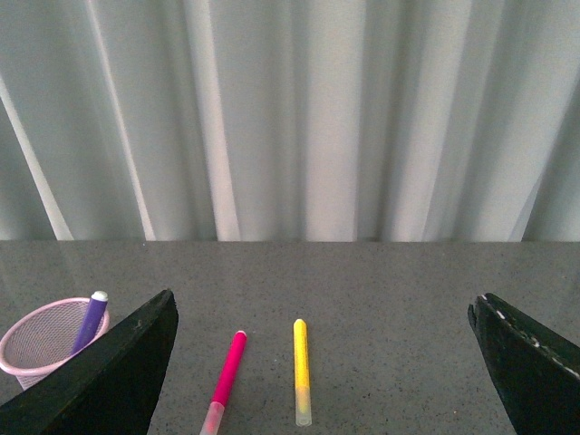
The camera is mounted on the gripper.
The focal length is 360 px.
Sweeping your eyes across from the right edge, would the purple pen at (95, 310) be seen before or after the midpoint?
After
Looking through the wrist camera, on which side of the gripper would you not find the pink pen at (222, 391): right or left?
Right
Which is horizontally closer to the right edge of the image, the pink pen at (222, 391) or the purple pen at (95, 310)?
The pink pen
